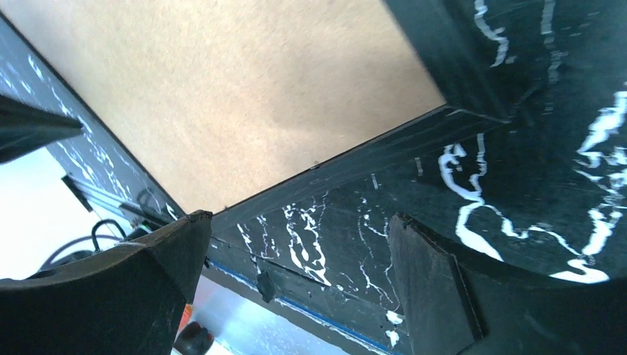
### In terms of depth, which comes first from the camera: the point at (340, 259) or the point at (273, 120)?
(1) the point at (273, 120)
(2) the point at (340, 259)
1

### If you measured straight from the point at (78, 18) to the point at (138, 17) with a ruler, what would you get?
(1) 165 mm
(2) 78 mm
2

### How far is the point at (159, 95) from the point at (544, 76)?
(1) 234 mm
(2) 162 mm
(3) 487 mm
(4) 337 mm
1

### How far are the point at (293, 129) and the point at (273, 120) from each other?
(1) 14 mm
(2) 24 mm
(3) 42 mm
1

